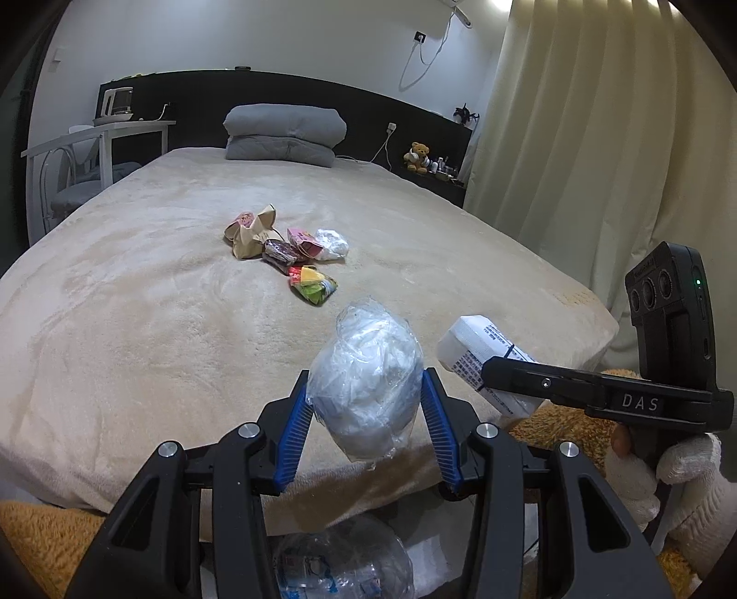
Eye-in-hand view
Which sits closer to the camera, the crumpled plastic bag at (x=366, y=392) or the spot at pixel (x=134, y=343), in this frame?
I'd say the crumpled plastic bag at (x=366, y=392).
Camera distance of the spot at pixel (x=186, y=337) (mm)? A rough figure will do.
Its depth is about 230 millimetres.
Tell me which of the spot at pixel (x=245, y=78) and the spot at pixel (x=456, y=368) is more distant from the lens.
The spot at pixel (x=245, y=78) is the more distant one.
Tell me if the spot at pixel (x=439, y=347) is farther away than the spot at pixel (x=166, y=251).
no
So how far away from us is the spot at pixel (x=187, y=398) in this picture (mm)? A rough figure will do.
Approximately 193 millimetres.
